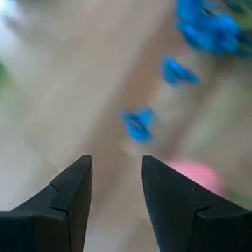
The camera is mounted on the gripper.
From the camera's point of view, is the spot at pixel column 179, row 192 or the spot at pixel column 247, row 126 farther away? spot at pixel column 247, row 126
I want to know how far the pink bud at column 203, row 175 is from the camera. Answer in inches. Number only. 8.1
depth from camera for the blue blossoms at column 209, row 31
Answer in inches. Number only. 8.4
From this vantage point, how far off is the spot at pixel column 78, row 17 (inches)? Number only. 10.3
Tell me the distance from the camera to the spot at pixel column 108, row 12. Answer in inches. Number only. 10.3
